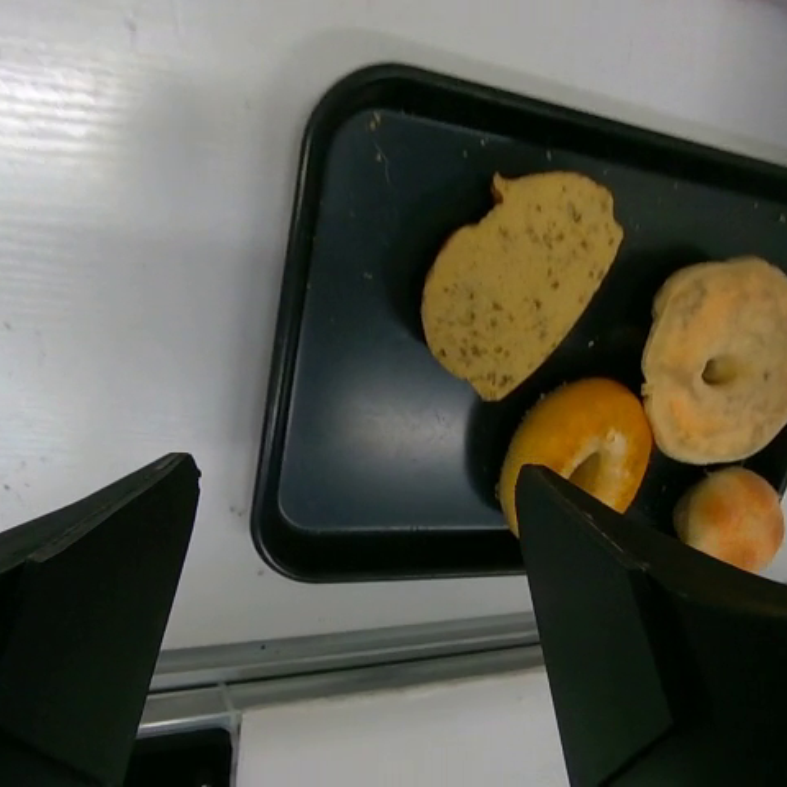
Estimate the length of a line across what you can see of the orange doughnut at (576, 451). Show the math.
True span ≈ 8.2 cm
Edge pixels: (502, 468), (651, 434)
Span in pixels = sqrt((651 - 502)^2 + (468 - 434)^2) = 153 px
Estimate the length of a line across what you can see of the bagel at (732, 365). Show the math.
True span ≈ 10.6 cm
Edge pixels: (726, 260), (738, 460)
Span in pixels = sqrt((738 - 726)^2 + (460 - 260)^2) = 200 px
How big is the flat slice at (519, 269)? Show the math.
True span ≈ 10.7 cm
Edge pixels: (447, 369), (587, 177)
Span in pixels = sqrt((587 - 447)^2 + (369 - 177)^2) = 238 px
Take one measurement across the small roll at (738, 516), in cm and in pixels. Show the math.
True span ≈ 6.5 cm
Edge pixels: (686, 492), (782, 537)
Span in pixels = sqrt((782 - 686)^2 + (537 - 492)^2) = 106 px
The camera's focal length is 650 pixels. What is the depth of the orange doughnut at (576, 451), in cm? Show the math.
Distance = focal length * true span / span in pixels = 650 * 8.2 / 153 = 34.8 cm
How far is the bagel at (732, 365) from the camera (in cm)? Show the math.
Distance = focal length * true span / span in pixels = 650 * 10.6 / 200 = 34.5 cm
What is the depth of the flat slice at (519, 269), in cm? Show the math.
Distance = focal length * true span / span in pixels = 650 * 10.7 / 238 = 29.2 cm
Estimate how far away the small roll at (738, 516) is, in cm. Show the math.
Distance = focal length * true span / span in pixels = 650 * 6.5 / 106 = 39.9 cm
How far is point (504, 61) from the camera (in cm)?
28.1
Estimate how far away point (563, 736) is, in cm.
11.3
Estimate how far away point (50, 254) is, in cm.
25.3
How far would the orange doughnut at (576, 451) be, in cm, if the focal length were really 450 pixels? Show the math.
Distance = focal length * true span / span in pixels = 450 * 8.2 / 153 = 24.1 cm
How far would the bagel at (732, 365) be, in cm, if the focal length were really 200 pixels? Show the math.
Distance = focal length * true span / span in pixels = 200 * 10.6 / 200 = 10.6 cm
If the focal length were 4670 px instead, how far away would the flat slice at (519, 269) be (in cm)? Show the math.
Distance = focal length * true span / span in pixels = 4670 * 10.7 / 238 = 210.0 cm
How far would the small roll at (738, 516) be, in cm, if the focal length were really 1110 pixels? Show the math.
Distance = focal length * true span / span in pixels = 1110 * 6.5 / 106 = 68.1 cm
